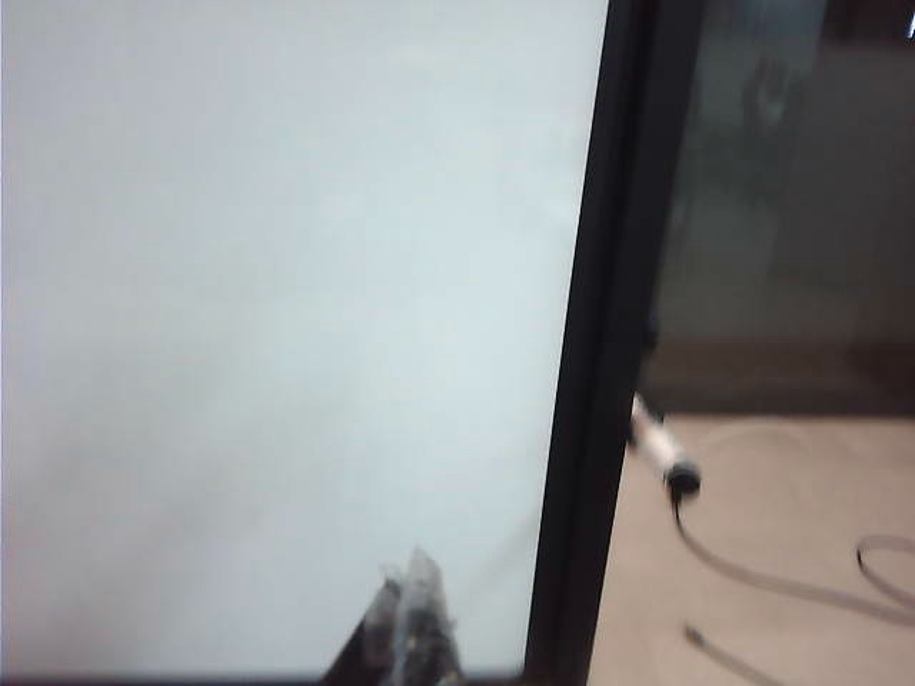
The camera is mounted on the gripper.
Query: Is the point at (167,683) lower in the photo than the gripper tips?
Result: yes
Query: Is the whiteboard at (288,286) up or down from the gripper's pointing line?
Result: down
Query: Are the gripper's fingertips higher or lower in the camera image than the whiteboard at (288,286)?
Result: lower
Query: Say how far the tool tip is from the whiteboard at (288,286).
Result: 22.9 cm
